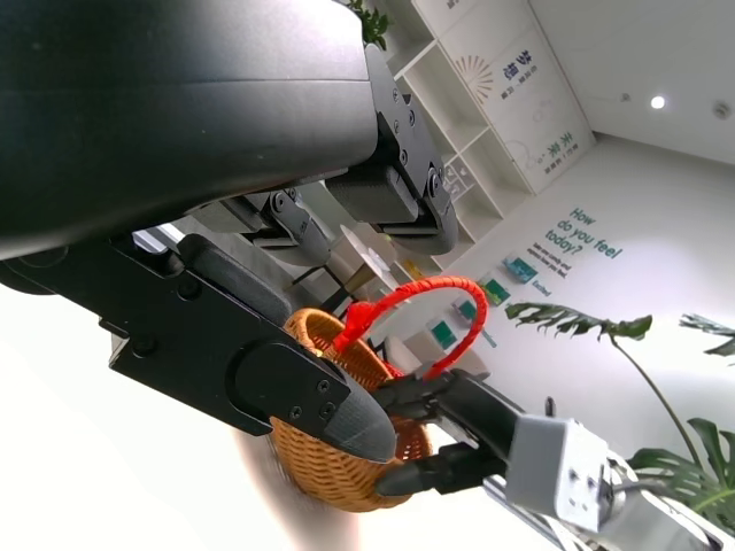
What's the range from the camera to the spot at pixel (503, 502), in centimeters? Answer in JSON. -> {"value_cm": 83}
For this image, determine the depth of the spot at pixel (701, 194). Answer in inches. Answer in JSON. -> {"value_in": 123}
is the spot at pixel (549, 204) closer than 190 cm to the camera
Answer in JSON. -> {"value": false}
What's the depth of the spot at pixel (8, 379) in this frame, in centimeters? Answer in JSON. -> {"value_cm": 25}
